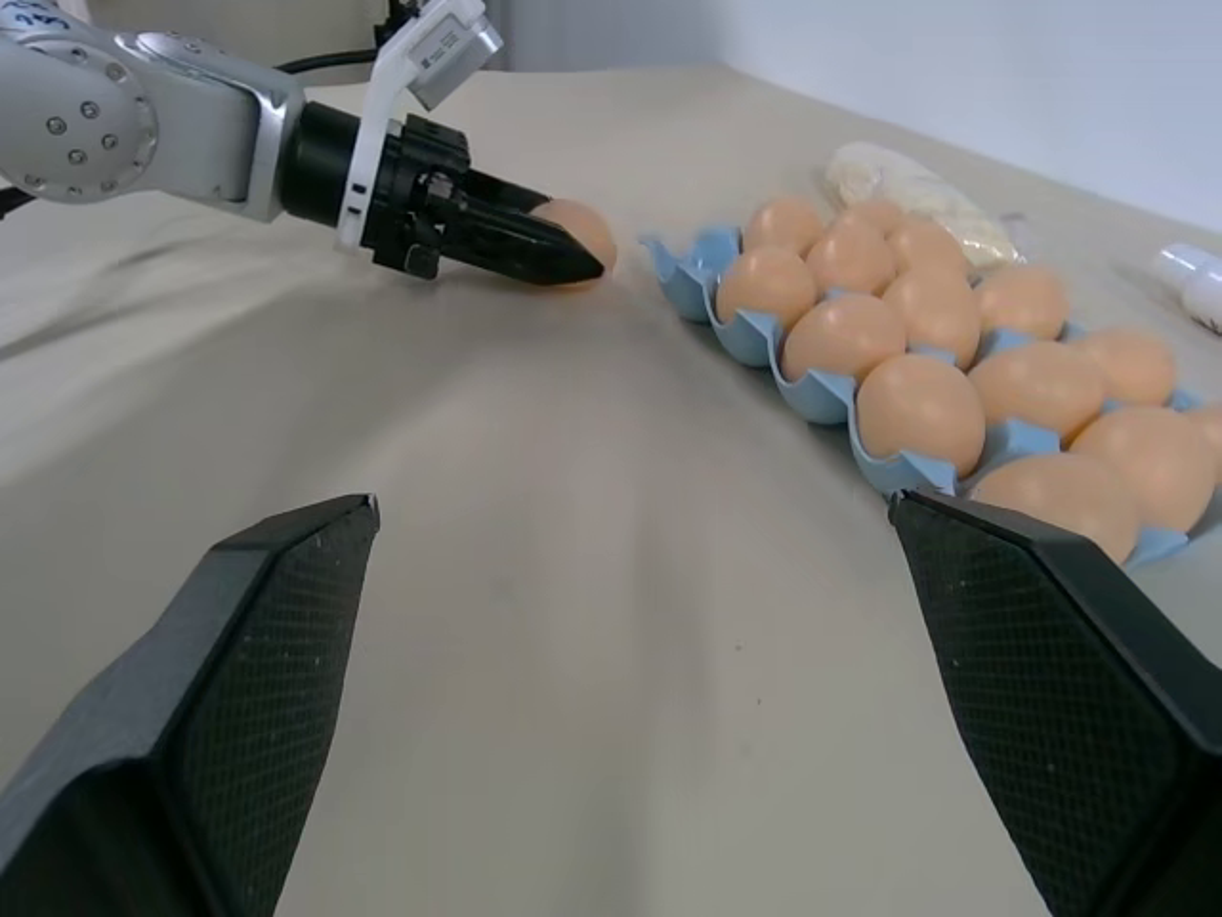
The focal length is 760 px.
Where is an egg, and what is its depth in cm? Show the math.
Position in the image: (919, 405)
Opposite edges: (859, 396), (983, 425)
Span in pixels = √((983 − 859)² + (425 − 396)²) = 127 px
Real span ≈ 4.5 cm
Depth = focal length × real span / span in pixels = 760 × 4.5 / 127 = 26.9 cm
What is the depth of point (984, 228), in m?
0.463
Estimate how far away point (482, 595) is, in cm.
22.8
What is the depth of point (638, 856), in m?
0.169
